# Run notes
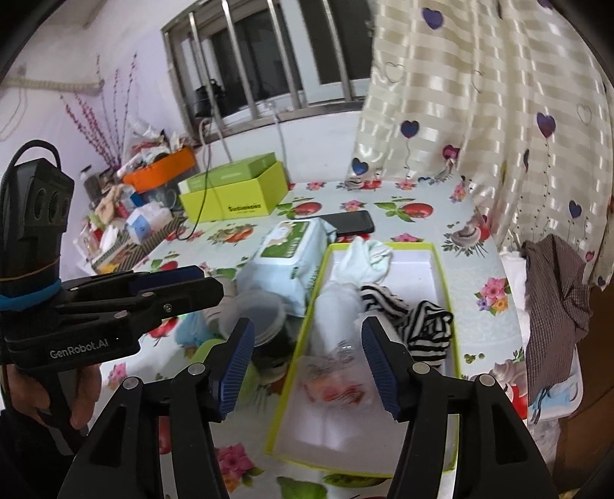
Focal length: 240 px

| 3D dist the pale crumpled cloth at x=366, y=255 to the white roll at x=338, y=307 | 3.4 inches |
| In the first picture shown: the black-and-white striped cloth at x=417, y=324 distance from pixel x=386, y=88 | 19.5 inches |
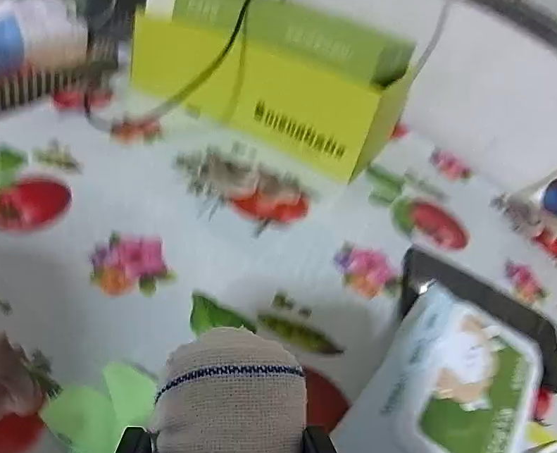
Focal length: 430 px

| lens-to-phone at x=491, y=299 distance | 12.6 inches |
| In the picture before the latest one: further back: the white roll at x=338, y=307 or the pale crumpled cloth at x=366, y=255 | the pale crumpled cloth |
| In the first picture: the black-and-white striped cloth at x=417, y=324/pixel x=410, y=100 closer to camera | the black-and-white striped cloth at x=417, y=324 |
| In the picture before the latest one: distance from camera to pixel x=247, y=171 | 19.1 inches |
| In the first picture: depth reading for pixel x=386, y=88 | 15.8 inches |
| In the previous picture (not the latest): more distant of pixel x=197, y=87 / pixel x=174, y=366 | pixel x=197, y=87 |
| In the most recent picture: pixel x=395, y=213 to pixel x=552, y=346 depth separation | 3.2 inches |
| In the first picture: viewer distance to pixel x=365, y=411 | 7.1 inches |
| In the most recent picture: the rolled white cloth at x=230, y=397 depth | 4.0 inches |
